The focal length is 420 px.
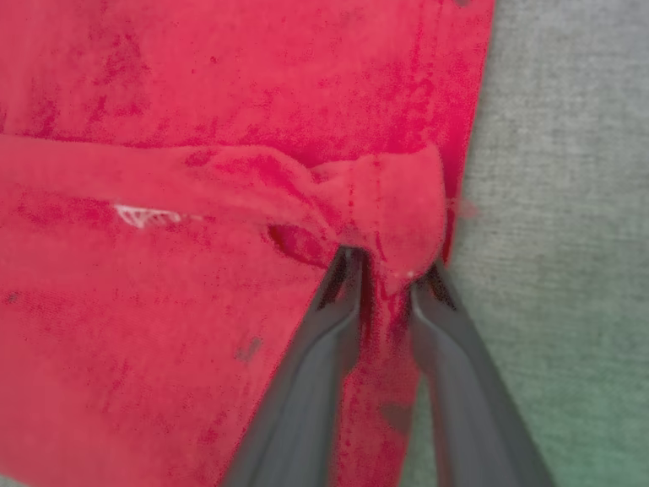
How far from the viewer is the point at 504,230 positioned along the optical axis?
0.294 ft

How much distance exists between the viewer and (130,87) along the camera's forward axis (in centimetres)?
12.8

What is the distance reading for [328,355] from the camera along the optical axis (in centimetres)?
7.1

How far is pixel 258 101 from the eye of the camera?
0.113 metres

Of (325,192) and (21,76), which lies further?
(21,76)

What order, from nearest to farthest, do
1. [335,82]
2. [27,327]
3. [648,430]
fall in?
[648,430] → [335,82] → [27,327]

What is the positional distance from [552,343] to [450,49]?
73 mm

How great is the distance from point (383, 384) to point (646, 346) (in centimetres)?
5.7

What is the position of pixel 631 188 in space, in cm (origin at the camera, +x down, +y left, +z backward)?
(-1.2, -6.7, -8.2)

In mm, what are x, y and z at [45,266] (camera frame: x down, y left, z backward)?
(6, 81, -130)

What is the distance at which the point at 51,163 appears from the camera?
0.126 meters

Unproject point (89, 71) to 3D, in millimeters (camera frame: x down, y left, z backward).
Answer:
(-53, 71, -132)

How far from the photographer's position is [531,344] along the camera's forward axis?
0.086 m

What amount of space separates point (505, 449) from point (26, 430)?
0.134 m

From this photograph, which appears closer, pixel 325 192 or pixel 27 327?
pixel 325 192

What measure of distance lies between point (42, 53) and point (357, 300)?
0.129m

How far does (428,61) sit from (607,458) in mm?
98

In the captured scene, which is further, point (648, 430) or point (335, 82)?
point (335, 82)

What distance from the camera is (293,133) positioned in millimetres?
108

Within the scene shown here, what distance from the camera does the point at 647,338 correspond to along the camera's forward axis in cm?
7.8

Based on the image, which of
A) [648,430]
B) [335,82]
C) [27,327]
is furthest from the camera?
[27,327]

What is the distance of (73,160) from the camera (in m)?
0.123

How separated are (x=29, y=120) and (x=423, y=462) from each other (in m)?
0.150
